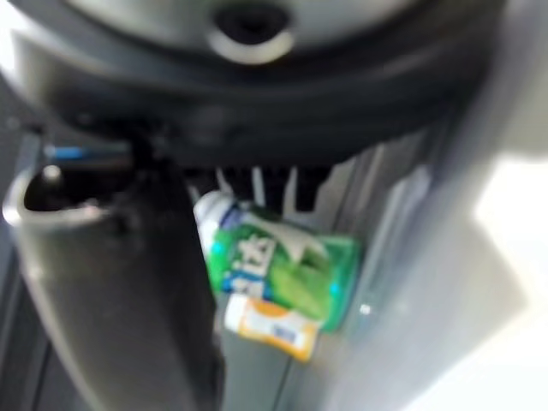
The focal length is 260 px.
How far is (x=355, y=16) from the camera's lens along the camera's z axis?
41 mm

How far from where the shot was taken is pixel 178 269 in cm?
6.3

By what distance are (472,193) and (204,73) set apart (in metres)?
0.058

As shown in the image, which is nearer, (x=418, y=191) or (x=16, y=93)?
(x=16, y=93)

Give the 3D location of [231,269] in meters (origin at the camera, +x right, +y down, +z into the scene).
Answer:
(-0.020, 0.027, 0.126)

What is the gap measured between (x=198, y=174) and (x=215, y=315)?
7.5cm

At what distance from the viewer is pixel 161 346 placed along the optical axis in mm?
65

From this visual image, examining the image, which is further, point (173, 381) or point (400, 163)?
point (400, 163)

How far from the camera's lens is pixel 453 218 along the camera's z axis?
58 millimetres

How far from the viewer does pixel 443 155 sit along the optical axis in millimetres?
66

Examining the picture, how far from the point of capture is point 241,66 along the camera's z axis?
4.6 centimetres

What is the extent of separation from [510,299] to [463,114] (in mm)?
44

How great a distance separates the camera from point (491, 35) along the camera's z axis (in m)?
0.045

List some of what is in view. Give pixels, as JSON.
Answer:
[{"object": "green jar", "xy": [282, 271]}, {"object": "orange-and-white jar", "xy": [274, 330]}]

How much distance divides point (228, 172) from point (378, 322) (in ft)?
0.303

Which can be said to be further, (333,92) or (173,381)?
(173,381)

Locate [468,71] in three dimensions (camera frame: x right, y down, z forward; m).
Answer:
(0.038, -0.028, 0.050)

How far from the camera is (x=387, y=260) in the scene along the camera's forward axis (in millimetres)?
85
